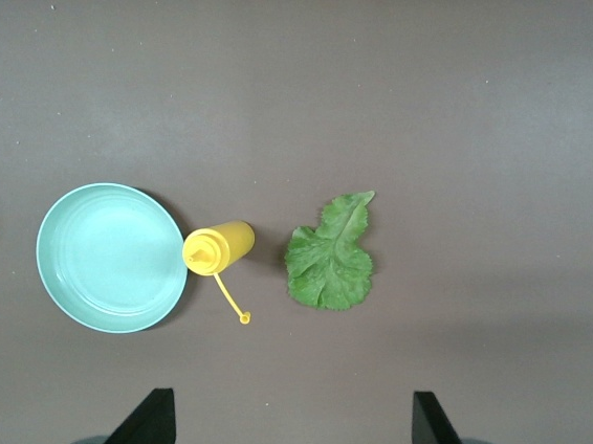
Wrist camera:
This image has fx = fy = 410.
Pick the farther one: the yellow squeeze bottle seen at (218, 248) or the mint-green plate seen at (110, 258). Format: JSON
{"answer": "mint-green plate"}
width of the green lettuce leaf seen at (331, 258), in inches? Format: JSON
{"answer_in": 4.0}
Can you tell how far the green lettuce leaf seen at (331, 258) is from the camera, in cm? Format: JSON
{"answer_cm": 53.2}
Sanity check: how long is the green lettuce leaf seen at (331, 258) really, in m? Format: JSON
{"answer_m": 0.143}
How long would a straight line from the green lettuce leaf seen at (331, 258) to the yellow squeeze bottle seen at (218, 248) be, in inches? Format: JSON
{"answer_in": 7.1}
